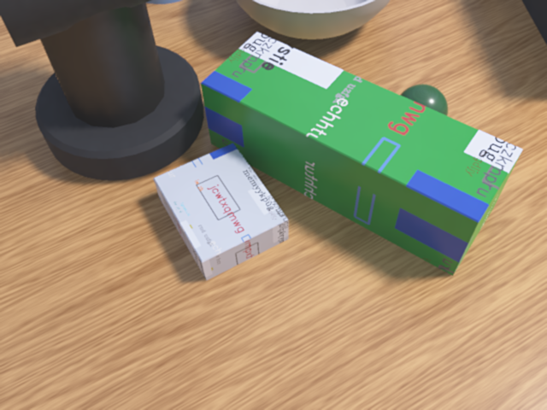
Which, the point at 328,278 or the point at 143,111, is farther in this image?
the point at 143,111

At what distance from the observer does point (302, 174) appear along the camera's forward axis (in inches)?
16.92

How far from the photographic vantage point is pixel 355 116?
0.40 metres

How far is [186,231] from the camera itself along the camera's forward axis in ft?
1.31

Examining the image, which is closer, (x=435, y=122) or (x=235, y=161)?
(x=435, y=122)

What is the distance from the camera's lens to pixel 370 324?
0.39 metres

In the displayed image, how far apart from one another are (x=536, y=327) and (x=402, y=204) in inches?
4.76

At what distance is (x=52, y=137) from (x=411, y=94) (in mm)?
283

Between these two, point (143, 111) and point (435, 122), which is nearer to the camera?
point (435, 122)

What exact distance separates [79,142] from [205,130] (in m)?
0.10

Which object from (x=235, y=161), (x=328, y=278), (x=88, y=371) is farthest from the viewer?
(x=235, y=161)

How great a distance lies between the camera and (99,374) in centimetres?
37.1

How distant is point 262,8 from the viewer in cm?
49.4

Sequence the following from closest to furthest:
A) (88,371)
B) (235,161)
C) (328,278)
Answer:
(88,371) → (328,278) → (235,161)

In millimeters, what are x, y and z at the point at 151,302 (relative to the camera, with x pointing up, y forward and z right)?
(-68, 399, -85)

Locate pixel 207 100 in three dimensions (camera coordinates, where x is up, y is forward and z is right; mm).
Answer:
(80, 437, -50)

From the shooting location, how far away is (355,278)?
0.41 m

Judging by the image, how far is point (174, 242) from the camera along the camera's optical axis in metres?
0.43

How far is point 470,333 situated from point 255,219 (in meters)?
0.16

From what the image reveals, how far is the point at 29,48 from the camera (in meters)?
0.56

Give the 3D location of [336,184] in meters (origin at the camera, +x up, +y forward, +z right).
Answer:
(0.015, 0.411, 0.045)

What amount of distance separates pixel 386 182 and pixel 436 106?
0.361 feet

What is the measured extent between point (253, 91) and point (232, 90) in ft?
0.05
